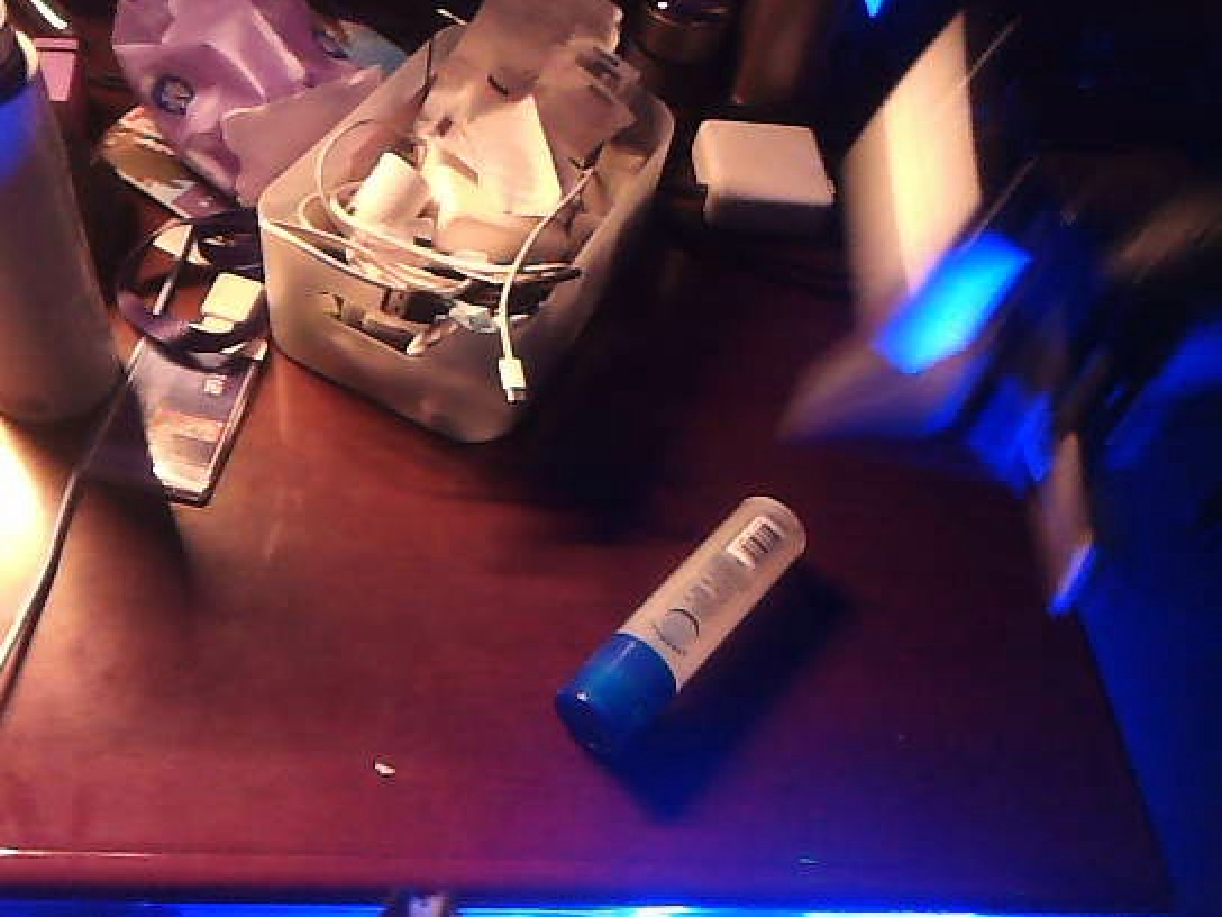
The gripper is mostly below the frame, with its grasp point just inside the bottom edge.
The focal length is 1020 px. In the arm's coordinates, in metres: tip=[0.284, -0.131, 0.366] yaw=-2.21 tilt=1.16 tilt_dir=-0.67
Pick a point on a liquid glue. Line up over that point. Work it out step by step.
Liquid glue: pixel (641, 668)
Where the gripper would land: below the image
Gap right in the image ≈ 0.083 m
Gap up in the image ≈ 0.182 m
Image right, in the arm's axes = (cos(yaw), sin(yaw)) = (cos(-2.21), sin(-2.21)) = (-0.597, -0.803)
Image up, in the arm's axes = (-sin(yaw), cos(yaw)) = (0.803, -0.597)
Move = gap right × image right + gap up × image up = 0.083 × (-0.597, -0.803) + 0.182 × (0.803, -0.597) = (0.097, -0.175) m
Target = tip + move = (0.284, -0.131) + (0.097, -0.175) = (0.381, -0.306) m
Length of the move = √(0.097² + (-0.175)²) = 0.200 m
Lined up before moving (within 0.02 m)? 0.200 ≥ 0.02, so no
